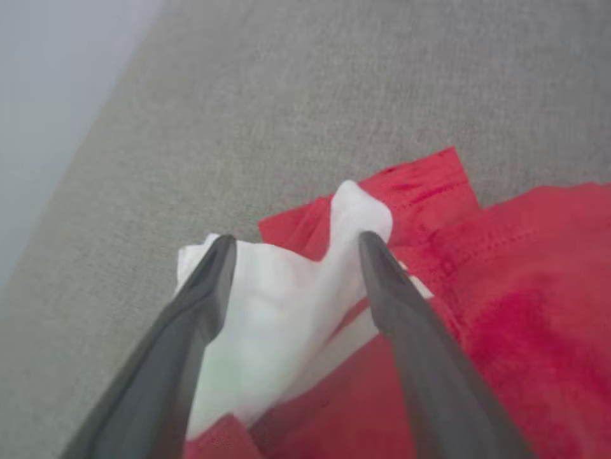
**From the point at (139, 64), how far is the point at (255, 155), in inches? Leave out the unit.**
6.5

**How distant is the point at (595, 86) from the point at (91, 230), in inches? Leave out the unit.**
12.0

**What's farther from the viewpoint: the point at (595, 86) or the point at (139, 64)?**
point at (139, 64)

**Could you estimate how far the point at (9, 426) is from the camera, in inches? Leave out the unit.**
7.0

